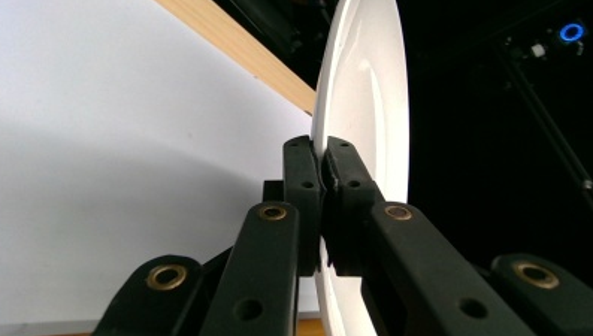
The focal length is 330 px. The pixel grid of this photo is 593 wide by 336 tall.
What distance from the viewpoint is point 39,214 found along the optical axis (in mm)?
136

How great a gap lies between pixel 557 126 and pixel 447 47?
50.0 cm

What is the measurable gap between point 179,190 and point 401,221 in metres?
0.16

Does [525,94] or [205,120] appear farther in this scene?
[525,94]

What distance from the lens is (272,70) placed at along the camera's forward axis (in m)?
0.41

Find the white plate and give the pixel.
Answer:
(362, 90)

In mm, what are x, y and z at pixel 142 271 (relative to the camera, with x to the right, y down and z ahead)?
(-29, 19, 60)

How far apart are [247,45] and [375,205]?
1.117 feet

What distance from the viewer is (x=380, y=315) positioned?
0.07 m

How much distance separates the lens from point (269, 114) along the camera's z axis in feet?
1.07

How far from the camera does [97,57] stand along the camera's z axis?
0.18 metres

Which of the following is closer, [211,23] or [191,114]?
[191,114]

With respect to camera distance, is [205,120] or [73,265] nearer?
[73,265]

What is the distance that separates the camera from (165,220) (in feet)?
0.60

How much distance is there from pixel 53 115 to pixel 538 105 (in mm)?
1281

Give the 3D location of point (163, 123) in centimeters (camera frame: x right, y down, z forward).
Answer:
(-8.6, -2.9, 20.8)

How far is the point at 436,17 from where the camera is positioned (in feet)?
4.26

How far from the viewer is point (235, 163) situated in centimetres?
25.3
